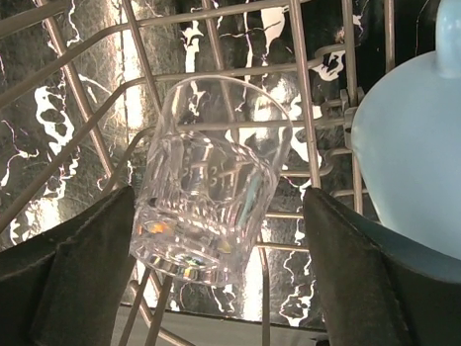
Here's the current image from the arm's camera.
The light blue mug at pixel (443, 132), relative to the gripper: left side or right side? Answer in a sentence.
The lateral correction needed for the light blue mug at pixel (443, 132) is to the right.

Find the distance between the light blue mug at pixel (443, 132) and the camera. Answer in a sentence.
The camera sees the light blue mug at pixel (443, 132) at a depth of 13.7 cm.

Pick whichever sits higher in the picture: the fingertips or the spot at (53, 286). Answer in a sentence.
In the picture, the fingertips appear higher than the spot at (53, 286).

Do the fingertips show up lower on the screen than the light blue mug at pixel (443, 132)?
Yes.

